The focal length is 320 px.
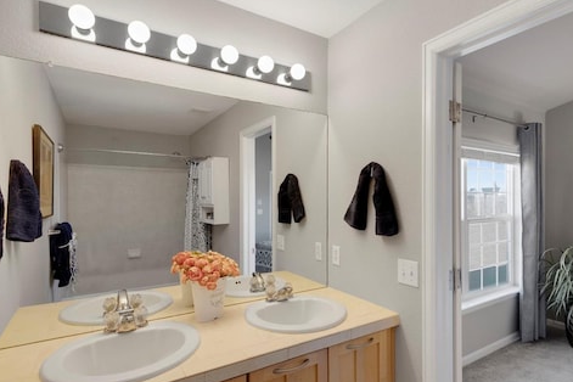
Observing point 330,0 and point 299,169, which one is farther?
point 299,169

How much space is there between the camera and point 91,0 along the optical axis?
1.49 meters

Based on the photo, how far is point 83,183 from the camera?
1.54 metres

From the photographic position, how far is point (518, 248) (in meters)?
3.16

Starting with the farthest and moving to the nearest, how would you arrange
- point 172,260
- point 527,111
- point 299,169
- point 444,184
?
point 527,111, point 299,169, point 172,260, point 444,184

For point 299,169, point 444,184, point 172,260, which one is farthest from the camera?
point 299,169

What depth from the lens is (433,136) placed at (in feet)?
4.53

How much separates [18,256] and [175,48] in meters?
1.12

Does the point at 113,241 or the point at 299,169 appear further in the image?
the point at 299,169

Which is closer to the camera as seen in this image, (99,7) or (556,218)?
(99,7)

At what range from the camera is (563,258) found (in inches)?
113

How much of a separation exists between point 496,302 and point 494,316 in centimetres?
15

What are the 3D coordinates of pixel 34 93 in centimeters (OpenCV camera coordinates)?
(-102, -40, 141)

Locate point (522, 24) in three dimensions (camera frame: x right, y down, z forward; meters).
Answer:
(0.87, -0.61, 1.13)

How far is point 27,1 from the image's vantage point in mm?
1368

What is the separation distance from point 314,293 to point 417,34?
1.48 metres

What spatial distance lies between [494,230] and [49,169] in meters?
3.53

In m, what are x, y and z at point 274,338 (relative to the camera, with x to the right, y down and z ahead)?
(-0.04, 0.60, 1.30)

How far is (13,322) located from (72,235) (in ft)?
1.26

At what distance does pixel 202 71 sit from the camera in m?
1.71

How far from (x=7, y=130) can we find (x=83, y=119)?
0.27 metres

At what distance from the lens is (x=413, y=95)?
1.49 metres

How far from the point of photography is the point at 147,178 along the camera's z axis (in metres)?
1.67
